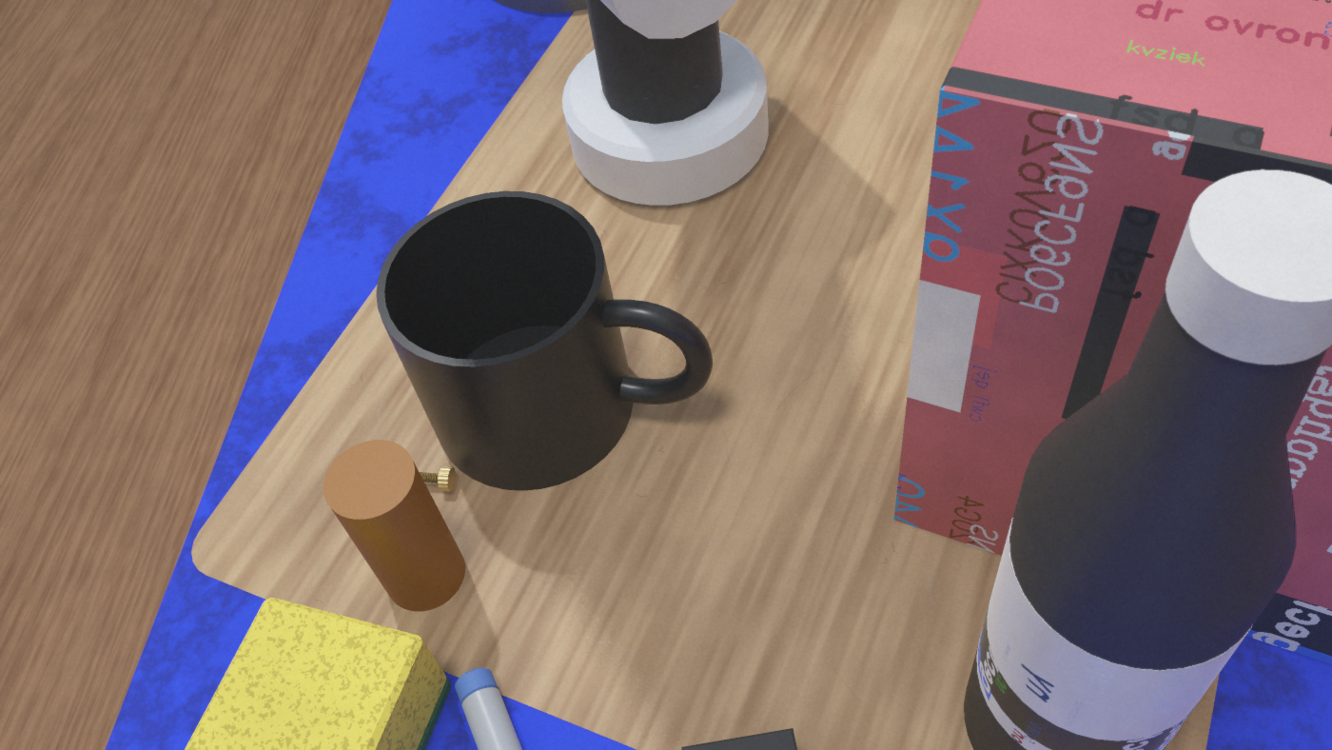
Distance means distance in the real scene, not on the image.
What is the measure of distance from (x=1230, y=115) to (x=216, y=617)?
1.223ft

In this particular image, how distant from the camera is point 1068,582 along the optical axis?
26.2 centimetres

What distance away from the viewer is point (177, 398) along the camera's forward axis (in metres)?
1.665

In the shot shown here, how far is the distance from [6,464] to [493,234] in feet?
4.789

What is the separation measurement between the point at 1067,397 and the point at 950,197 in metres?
0.078

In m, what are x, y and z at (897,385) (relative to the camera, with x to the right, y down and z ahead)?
(0.092, 0.004, 0.466)

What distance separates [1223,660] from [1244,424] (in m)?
0.090

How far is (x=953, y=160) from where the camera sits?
0.931ft

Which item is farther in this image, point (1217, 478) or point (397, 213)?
point (397, 213)

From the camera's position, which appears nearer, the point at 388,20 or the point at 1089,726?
the point at 1089,726

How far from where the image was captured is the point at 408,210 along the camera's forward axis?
55.4 centimetres

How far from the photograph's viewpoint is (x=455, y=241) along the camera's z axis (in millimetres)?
448

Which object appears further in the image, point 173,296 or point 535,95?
point 173,296

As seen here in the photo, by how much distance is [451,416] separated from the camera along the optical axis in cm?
42.2

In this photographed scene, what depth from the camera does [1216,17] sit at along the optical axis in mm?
273

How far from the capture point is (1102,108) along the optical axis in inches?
10.19

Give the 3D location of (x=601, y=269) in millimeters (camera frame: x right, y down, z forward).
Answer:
(-22, -37, 410)
